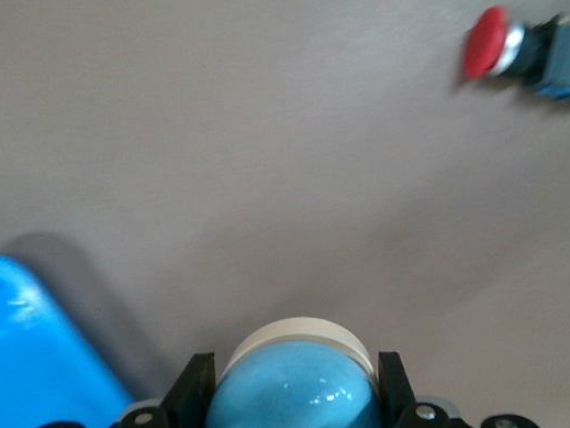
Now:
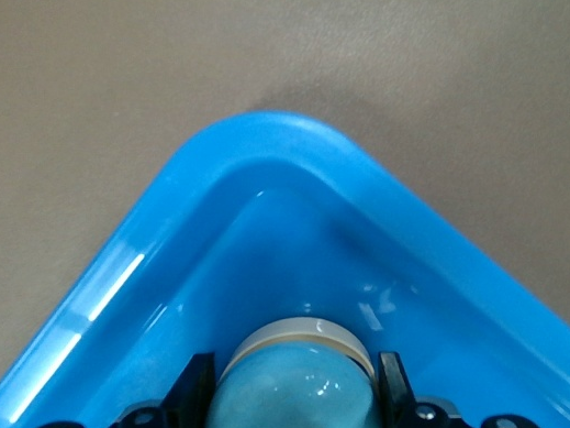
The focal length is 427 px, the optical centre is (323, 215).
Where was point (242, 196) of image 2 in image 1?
out of view
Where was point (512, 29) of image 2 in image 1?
[160, 233]
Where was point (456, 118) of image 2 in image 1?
[122, 270]
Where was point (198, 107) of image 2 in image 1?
out of view
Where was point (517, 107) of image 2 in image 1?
[156, 273]
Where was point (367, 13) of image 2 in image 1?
[84, 204]
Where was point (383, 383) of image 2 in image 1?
on the gripper
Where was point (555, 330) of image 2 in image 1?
[112, 398]
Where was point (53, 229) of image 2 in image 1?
out of view
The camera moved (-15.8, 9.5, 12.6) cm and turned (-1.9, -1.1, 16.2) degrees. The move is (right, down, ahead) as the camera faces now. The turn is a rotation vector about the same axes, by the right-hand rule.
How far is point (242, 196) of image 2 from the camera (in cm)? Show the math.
Same point in image 1: out of view, so can't triangulate
Estimated depth ≈ 13.8 cm
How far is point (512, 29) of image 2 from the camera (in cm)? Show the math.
Same point in image 1: (160, 233)
Lens distortion: small
With the camera's turn undone = (160, 233) rotated by (1.9, 1.1, -16.2) degrees = (179, 262)
Shift in x = 179 - 512 = -333 px
Pixels from centre = 179 - 323 = -144 px
Depth = (focal length · move right - pixels from centre · move ahead) / shift = (427 · (-15.8) - (-144) · 12.6) / (-333) = (-6746.6 - (-1814.4)) / (-333) = -4932.2 / (-333) = 14.8 cm
